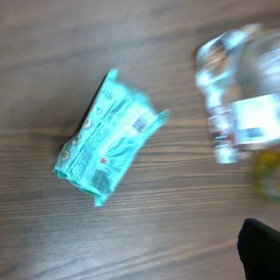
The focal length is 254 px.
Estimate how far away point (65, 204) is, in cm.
29.6
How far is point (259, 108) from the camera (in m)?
0.26
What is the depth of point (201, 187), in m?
0.31
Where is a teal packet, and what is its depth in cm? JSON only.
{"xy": [107, 144], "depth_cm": 26.3}
